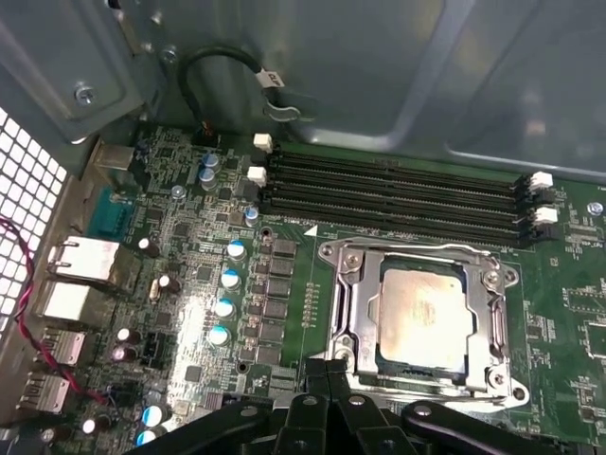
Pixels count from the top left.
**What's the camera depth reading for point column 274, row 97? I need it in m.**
Maybe 0.188 meters.

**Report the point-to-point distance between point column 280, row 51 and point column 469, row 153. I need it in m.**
approx 0.116 meters

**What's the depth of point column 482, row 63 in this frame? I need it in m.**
0.152 meters.

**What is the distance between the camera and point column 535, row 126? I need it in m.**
It's 0.181 meters away.

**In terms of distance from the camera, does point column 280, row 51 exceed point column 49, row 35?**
Yes

